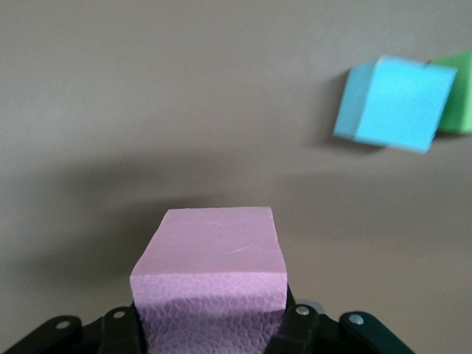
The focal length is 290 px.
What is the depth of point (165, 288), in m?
0.109
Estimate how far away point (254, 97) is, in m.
0.273
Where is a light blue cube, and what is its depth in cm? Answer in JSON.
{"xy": [394, 103], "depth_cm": 21.3}
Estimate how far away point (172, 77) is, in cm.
27.2
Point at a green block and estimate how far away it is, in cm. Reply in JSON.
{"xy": [457, 93], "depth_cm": 21.9}
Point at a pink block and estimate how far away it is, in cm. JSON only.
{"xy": [209, 273], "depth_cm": 10.7}
